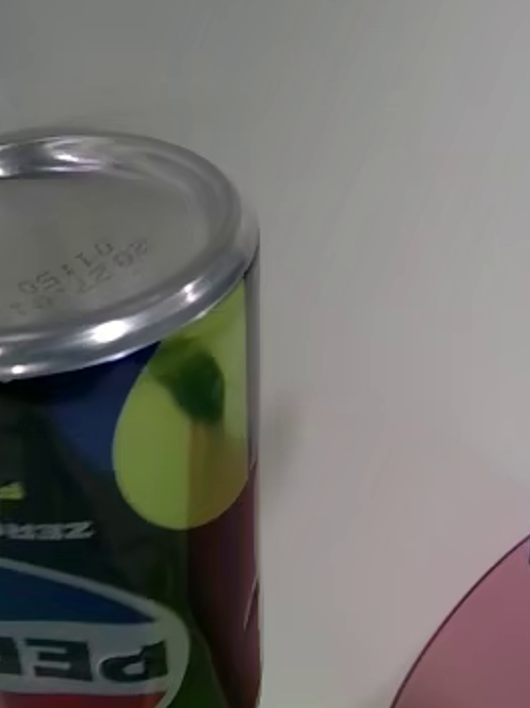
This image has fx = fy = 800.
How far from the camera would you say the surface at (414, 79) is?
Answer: 6.4 in
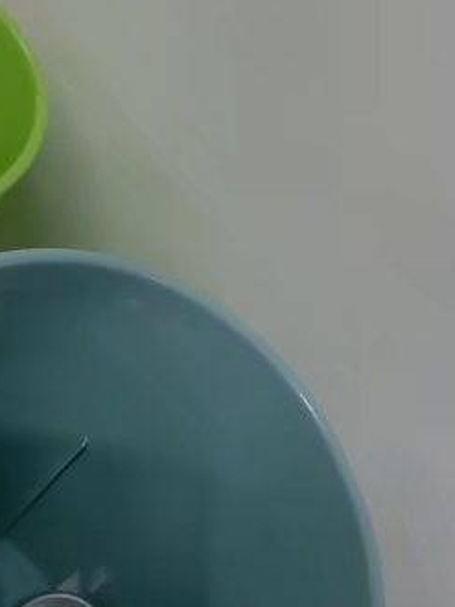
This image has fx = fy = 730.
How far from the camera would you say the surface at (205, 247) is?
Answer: 13.7 in
